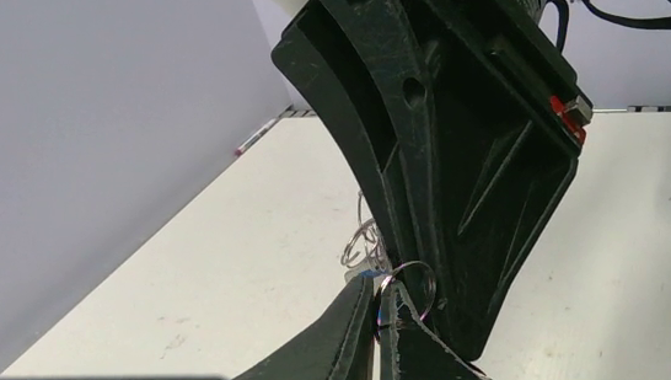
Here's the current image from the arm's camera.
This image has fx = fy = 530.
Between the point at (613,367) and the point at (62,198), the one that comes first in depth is the point at (613,367).
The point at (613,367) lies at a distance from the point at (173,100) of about 74.4 centimeters.
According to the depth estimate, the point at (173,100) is 89.3 centimeters from the camera.
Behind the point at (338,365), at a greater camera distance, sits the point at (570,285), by 40.5 centimeters.
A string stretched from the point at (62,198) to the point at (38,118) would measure 10.7 centimeters.
